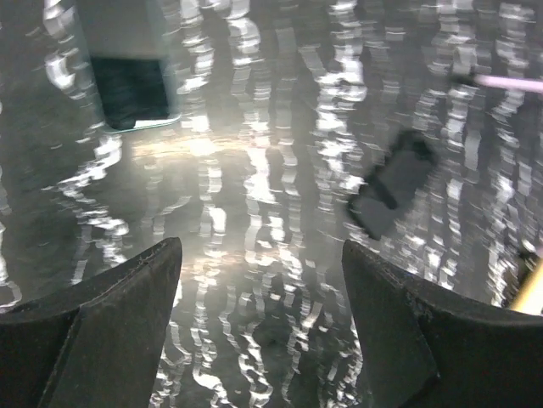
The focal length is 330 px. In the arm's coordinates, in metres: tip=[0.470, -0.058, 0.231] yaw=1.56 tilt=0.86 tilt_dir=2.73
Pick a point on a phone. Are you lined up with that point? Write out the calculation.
Phone: at (121, 31)
Going straight down, the gripper lands at: (179, 205)
Gap right in the image ≈ -0.051 m
Gap up in the image ≈ 0.156 m
Image right, in the arm's axes = (cos(yaw), sin(yaw)) = (cos(1.56), sin(1.56)) = (0.011, 1.000)
Image up, in the arm's axes = (-sin(yaw), cos(yaw)) = (-1.000, 0.011)
Move = gap right · image right + gap up · image up = -0.051 · (0.011, 1.000) + 0.156 · (-1.000, 0.011) = (-0.157, -0.049) m
New position = tip + move = (0.470, -0.058) + (-0.157, -0.049) = (0.313, -0.107) m
Length of the move = √((-0.157)² + (-0.049)²) = 0.164 m
Lined up (within 0.02 m)? 0.164 ≥ 0.02, so no
